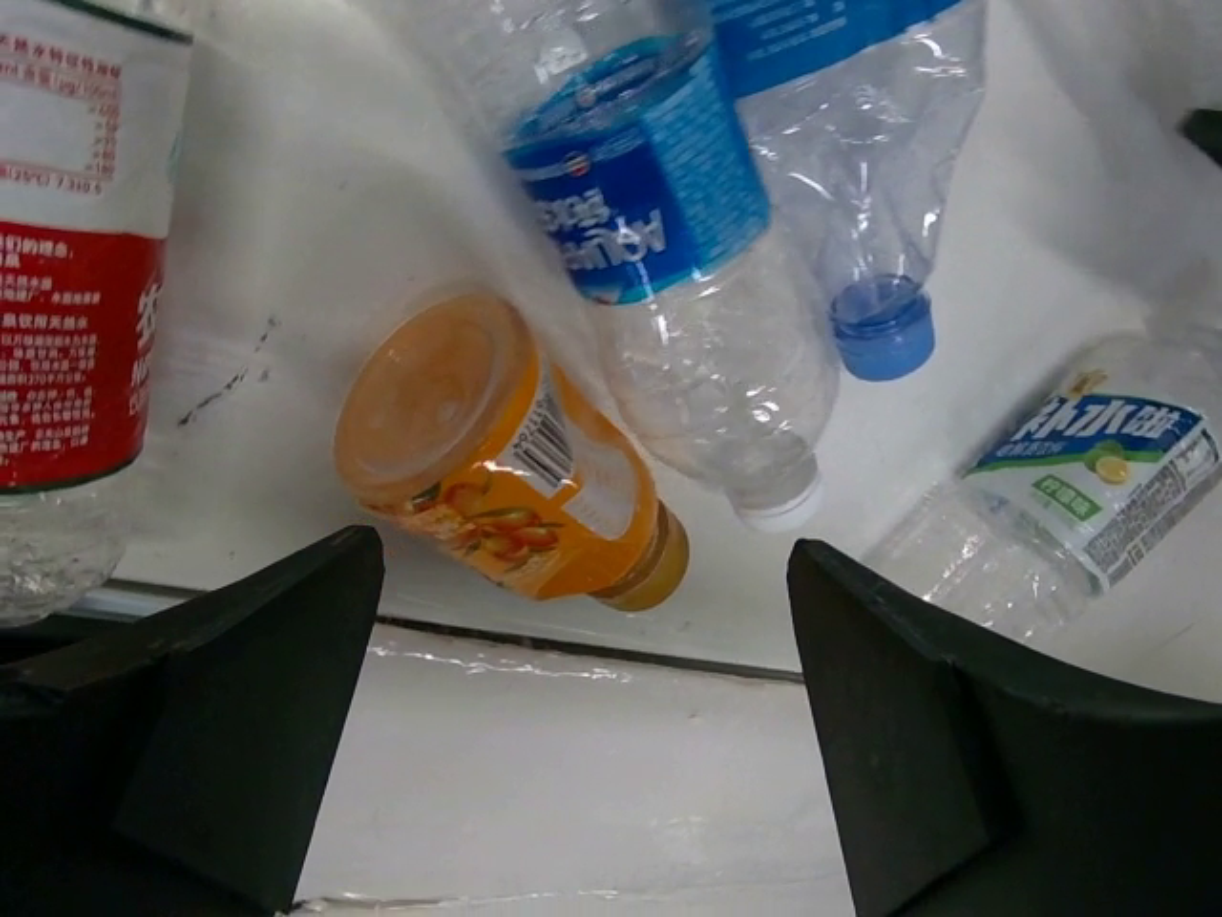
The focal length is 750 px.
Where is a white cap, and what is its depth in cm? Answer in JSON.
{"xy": [787, 516], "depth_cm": 24.5}
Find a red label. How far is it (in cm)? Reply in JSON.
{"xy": [79, 291], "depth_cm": 13.5}
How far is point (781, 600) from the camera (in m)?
0.34
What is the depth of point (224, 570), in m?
0.23
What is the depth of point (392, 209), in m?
0.20
